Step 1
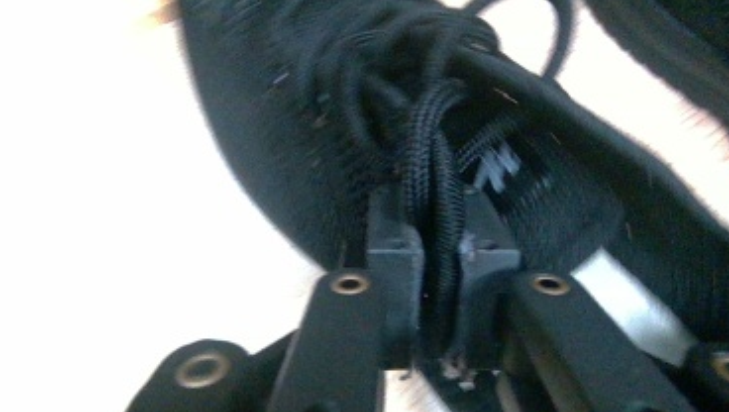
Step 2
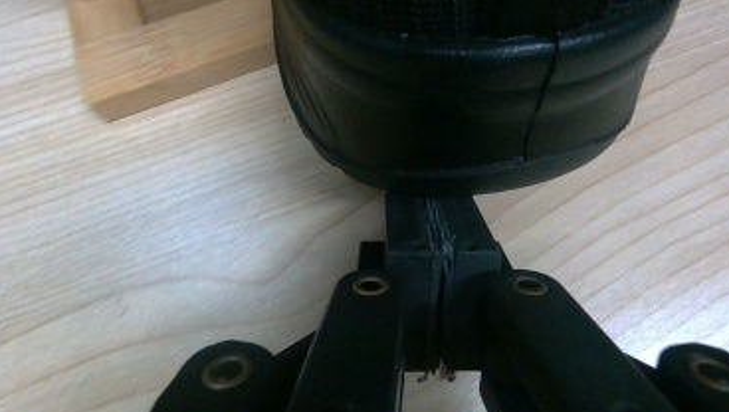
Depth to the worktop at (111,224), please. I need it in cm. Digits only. 12.0
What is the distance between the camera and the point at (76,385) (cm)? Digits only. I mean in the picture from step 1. 17.5
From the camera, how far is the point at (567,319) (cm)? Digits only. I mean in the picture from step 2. 6.3
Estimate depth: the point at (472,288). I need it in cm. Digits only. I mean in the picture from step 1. 8.0
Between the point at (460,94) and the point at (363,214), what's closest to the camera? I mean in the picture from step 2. point at (460,94)
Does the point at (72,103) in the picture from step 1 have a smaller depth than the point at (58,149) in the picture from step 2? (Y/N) N
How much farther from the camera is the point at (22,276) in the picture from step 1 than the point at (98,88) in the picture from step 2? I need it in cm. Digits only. 6.3
